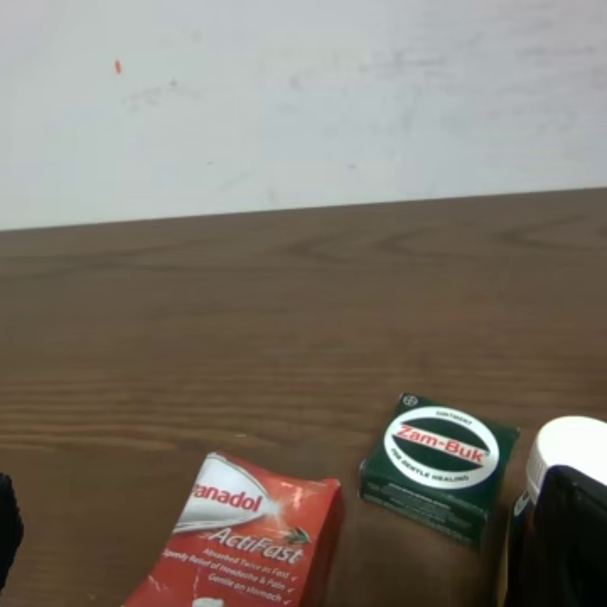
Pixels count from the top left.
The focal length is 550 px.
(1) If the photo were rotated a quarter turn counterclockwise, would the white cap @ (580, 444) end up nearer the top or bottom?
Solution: top
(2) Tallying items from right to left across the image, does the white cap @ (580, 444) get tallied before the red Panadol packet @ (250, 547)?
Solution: yes
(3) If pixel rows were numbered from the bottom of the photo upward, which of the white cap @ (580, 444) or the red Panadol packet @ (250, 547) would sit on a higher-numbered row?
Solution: the white cap
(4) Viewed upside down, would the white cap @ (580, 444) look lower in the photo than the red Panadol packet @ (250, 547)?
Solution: yes
